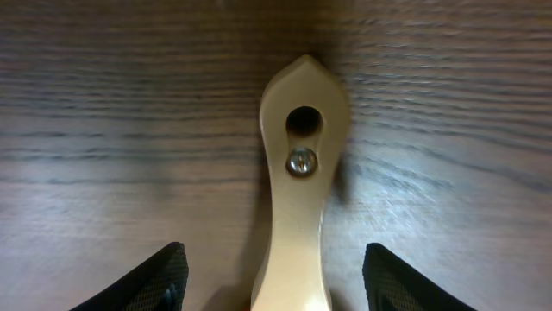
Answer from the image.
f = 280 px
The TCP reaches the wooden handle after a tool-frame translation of 0.3 inches to the right, 1.7 inches up and 0.3 inches forward.
